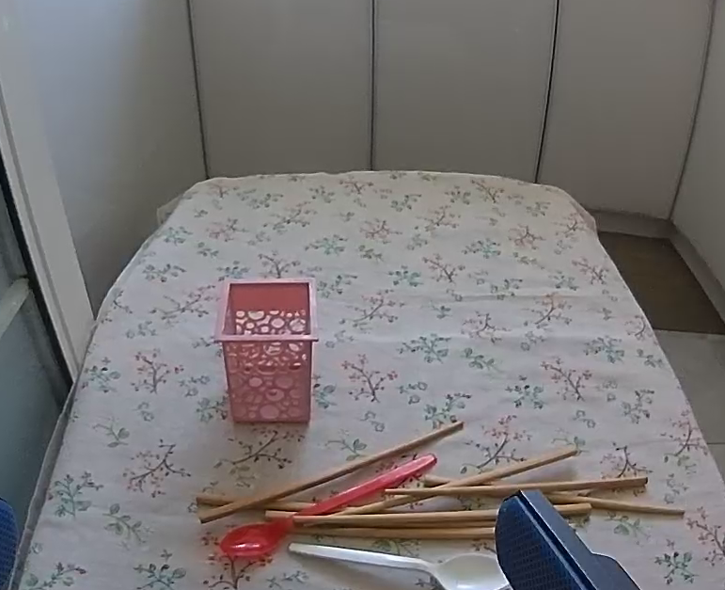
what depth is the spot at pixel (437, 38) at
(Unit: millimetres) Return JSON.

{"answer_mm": 1178}

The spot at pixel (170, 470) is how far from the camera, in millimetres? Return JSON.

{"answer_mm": 438}

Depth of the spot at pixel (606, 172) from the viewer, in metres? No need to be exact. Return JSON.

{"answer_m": 1.35}

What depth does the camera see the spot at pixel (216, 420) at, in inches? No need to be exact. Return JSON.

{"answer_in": 19}

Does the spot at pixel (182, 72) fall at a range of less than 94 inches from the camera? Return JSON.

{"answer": true}

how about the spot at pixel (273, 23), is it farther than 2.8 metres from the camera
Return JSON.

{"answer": false}

